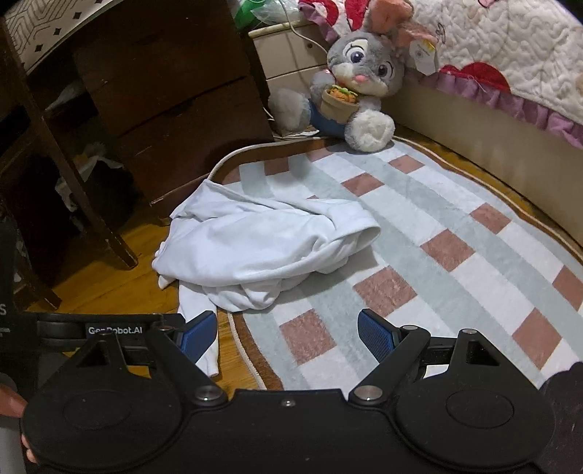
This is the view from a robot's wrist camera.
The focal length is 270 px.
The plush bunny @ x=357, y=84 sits 21 inches from the camera.
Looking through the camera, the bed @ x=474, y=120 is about 18 inches away.
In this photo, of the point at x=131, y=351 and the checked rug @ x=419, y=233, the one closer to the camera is the point at x=131, y=351.
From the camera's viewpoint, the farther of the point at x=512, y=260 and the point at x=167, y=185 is the point at x=167, y=185.
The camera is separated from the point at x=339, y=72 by 22 inches.
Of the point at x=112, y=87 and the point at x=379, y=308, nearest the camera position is the point at x=379, y=308.
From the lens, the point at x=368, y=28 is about 19 inches away.
